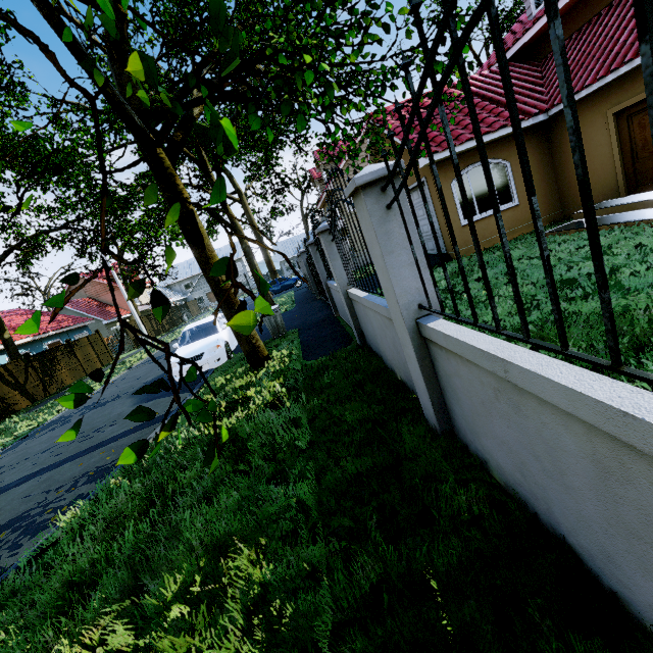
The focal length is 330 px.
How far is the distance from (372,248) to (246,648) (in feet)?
9.75

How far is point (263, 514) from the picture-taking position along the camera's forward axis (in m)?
2.96

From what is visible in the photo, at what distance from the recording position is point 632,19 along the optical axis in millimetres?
7984

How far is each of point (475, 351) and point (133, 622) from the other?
3335 mm

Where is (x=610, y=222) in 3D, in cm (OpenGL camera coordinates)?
(642, 234, -738)

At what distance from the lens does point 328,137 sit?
236 inches

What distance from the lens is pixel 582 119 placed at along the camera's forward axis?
9.04 m

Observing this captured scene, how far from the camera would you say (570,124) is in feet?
3.22

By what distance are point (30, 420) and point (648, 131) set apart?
2169 centimetres

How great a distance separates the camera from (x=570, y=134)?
0.99 m

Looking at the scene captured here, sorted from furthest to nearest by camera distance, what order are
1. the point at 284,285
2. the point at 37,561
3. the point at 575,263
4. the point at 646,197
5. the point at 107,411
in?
the point at 284,285
the point at 107,411
the point at 646,197
the point at 575,263
the point at 37,561

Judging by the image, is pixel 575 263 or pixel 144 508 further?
pixel 575 263

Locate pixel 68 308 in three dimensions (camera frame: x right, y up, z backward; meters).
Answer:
(-25.92, 1.80, -32.84)

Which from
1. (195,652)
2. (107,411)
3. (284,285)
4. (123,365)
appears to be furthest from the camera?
(284,285)

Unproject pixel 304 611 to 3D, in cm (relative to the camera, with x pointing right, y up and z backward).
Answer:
(-14, -176, -202)

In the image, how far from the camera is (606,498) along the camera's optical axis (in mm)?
1392

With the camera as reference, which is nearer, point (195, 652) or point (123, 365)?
point (195, 652)

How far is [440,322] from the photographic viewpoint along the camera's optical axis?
263 cm

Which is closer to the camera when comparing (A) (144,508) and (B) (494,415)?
(B) (494,415)

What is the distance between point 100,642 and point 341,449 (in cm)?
240

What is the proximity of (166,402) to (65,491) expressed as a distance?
3.14 metres

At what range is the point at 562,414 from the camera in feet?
4.80

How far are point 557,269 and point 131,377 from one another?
1624 centimetres
